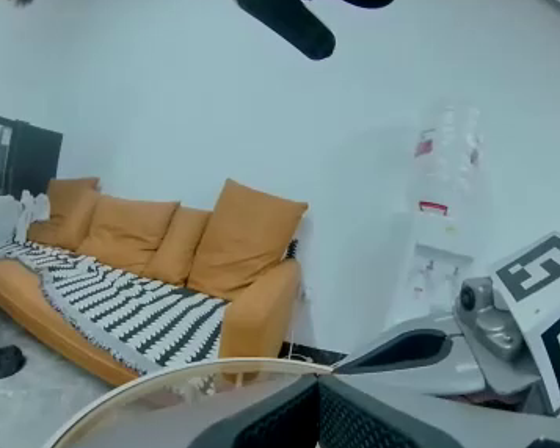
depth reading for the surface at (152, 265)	1007mm.
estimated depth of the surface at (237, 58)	1247mm.
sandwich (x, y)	Sandwich not found.
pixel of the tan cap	Tan cap not found.
